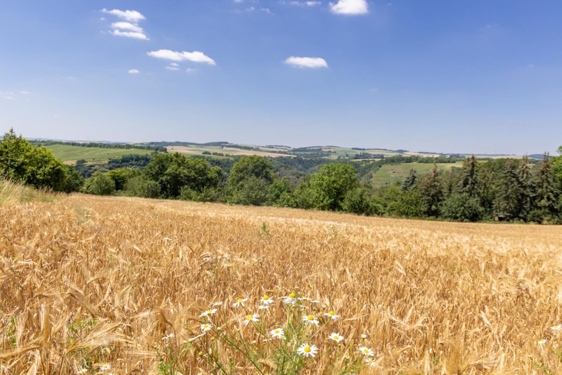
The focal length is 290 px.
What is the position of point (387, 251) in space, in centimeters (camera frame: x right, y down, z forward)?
(196, 119, 542)

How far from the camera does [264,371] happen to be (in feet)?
4.58

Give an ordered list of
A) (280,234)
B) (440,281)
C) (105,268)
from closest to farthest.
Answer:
(105,268) → (440,281) → (280,234)

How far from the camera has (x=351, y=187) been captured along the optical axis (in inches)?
2279

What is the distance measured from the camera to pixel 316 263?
13.9ft

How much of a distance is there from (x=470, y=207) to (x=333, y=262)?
7089 centimetres

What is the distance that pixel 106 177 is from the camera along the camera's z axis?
7206cm

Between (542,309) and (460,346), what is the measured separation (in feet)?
6.76

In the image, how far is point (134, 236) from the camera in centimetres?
489

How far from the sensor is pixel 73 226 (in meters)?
5.18

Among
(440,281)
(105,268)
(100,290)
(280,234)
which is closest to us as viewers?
(100,290)

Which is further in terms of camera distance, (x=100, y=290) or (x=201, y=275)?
(x=201, y=275)

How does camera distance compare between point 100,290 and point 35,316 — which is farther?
point 100,290

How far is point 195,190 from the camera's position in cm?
6738

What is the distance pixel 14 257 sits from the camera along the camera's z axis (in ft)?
10.5

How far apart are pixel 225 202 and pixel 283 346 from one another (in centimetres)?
5571

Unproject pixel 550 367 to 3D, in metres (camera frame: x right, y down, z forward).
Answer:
(1.54, 1.03, 1.68)

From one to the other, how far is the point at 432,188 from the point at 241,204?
1924 inches

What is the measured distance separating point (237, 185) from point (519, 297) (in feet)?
217

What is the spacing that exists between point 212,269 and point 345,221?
94.5 ft

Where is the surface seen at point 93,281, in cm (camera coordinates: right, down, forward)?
(-158, 79, 248)

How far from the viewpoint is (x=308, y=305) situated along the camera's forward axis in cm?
228

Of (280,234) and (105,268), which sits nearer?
(105,268)
